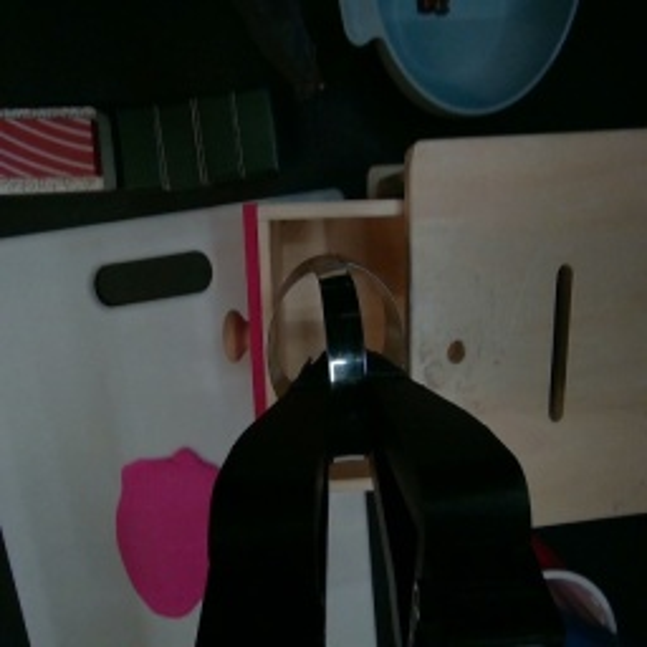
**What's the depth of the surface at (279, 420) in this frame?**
roughly 3.7 inches

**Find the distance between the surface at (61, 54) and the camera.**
roughly 10.2 inches

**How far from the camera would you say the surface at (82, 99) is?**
roughly 10.4 inches

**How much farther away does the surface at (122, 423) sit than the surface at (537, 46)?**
roughly 2.0 inches

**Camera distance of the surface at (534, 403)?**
roughly 7.7 inches

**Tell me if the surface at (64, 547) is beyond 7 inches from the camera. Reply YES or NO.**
YES

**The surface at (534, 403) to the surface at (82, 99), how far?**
roughly 12.2 inches

